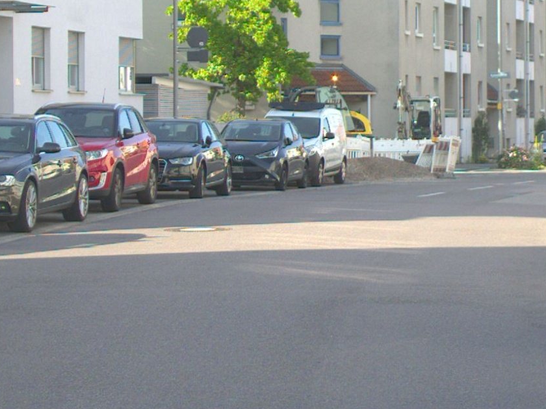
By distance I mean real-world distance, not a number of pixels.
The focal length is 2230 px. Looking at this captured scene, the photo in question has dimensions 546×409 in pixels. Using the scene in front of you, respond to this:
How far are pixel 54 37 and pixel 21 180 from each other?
69.2ft

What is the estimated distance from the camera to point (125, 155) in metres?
32.6

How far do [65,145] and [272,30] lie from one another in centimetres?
4291

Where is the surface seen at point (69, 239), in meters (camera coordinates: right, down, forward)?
(-2.31, 0.40, 25.29)

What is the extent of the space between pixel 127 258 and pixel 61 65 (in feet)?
88.2

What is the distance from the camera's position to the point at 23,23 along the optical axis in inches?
1813

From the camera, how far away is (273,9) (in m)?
73.4

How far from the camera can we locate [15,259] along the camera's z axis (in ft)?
71.5

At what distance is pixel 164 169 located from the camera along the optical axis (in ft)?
114

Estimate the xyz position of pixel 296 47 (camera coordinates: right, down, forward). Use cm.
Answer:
(78, -511, 7265)

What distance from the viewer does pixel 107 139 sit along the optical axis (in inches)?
1281

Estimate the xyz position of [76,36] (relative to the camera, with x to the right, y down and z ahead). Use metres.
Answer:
(-4.30, -3.65, 48.57)

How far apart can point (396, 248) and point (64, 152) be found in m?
6.49

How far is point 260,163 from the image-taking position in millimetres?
44290

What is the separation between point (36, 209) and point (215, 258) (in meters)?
5.97

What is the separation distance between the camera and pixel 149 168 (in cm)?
3385

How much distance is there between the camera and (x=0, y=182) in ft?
87.9
